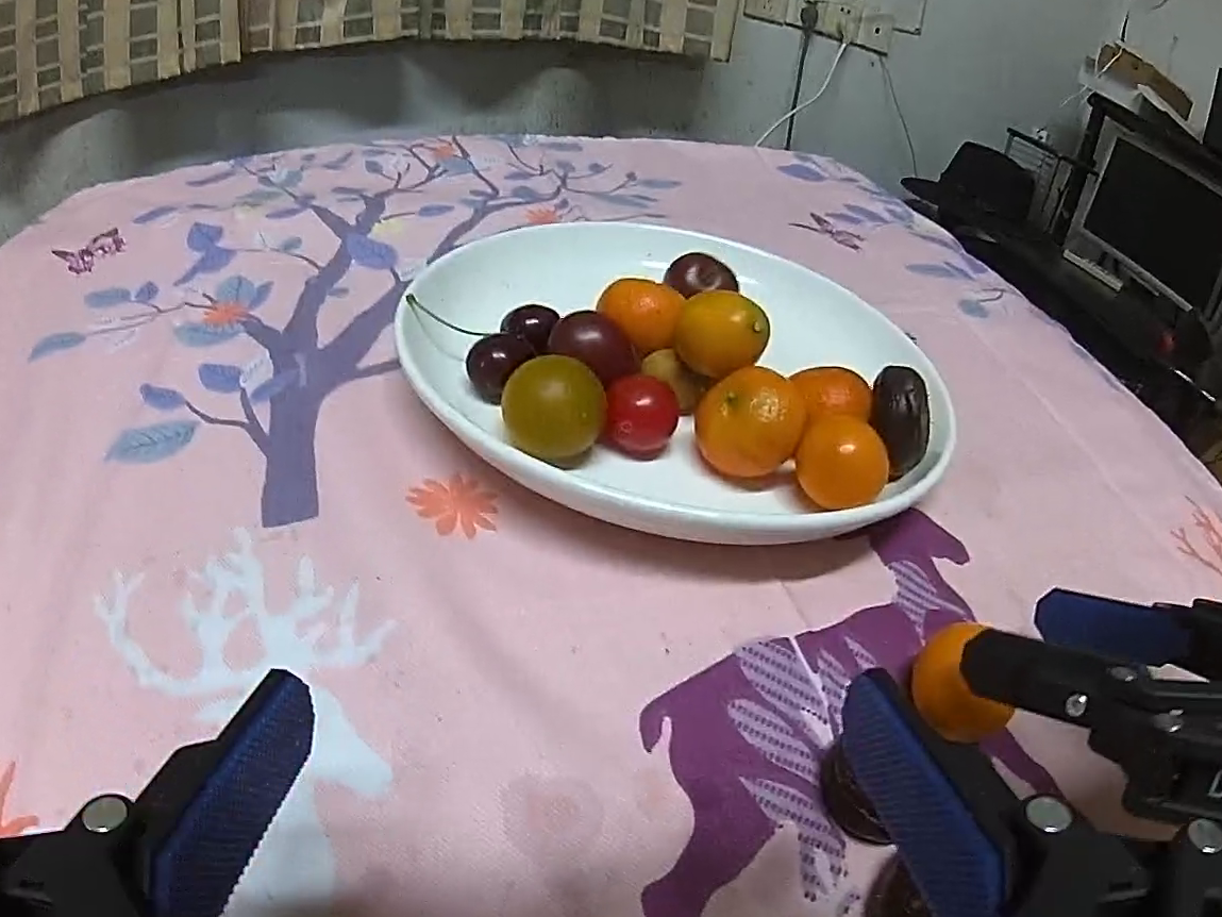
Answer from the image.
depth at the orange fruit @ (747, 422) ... 9.0 inches.
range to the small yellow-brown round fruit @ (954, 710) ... 6.5 inches.
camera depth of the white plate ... 13.9 inches.
